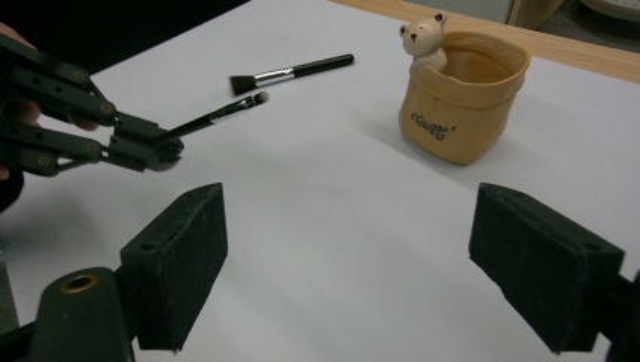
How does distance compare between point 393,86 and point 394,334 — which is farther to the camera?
point 393,86

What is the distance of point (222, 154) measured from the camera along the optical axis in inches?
12.36

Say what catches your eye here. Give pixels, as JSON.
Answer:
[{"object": "thin brush", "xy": [219, 115]}]

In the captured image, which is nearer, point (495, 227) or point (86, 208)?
point (495, 227)

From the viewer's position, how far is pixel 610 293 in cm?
6.4

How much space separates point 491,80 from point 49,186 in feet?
1.351

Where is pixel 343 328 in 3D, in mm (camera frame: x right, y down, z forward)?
(15, 89, 197)

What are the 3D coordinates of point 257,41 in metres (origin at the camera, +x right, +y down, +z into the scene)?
(-0.087, -0.197, 0.462)

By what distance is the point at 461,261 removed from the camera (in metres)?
0.214

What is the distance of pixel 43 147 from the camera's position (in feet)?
0.566

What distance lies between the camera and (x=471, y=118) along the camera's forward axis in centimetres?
22.8

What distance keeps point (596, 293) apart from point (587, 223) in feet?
0.654

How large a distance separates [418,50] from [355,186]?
0.362 ft

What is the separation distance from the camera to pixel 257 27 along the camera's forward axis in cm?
49.3

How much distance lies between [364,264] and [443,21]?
0.560 ft

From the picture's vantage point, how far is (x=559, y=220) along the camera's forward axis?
0.242ft

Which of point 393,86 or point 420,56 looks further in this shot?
point 393,86

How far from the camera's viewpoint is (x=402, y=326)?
193mm
